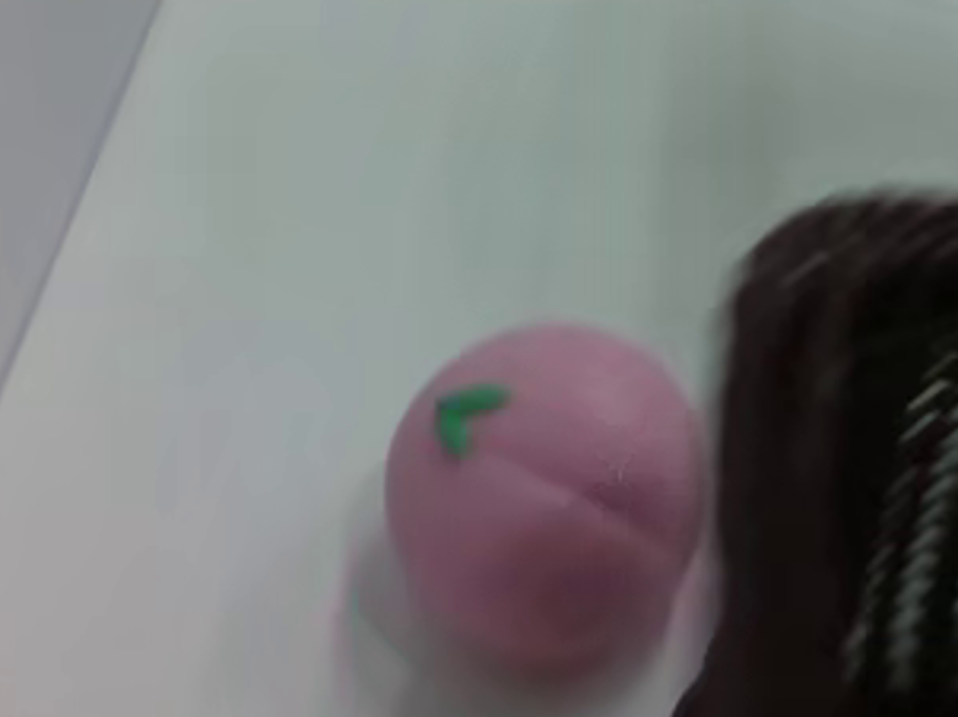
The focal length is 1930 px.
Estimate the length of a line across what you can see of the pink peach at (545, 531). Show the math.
Actual size ≈ 7.4 cm
Endpoints: (545, 325), (545, 686)
Apparent size = 686 - 325 = 361 px
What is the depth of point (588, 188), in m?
0.488
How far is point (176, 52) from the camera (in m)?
0.528
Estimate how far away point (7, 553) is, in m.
0.406
